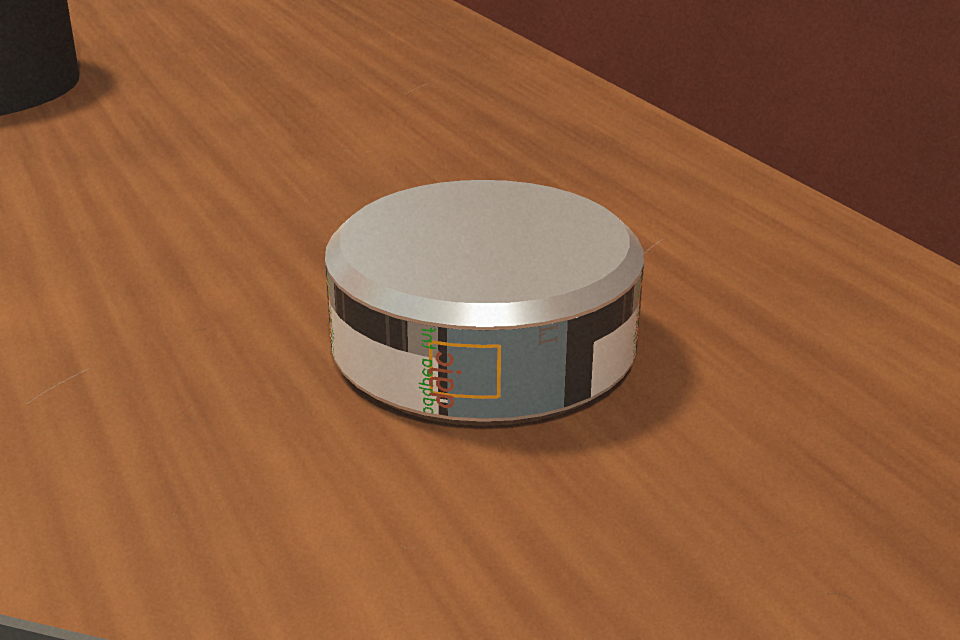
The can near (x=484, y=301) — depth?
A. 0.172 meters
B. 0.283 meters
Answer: B
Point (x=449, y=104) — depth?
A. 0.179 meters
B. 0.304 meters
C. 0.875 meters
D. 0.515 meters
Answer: D
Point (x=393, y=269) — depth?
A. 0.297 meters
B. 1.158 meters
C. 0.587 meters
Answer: A
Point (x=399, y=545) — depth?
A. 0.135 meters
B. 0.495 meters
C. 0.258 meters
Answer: C
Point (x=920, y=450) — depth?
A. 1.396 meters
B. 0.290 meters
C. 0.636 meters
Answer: B
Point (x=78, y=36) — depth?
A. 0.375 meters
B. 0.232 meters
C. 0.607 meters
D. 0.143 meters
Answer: C
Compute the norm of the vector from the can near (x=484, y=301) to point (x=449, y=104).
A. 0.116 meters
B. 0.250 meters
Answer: B
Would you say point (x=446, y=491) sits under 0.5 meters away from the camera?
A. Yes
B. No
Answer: A
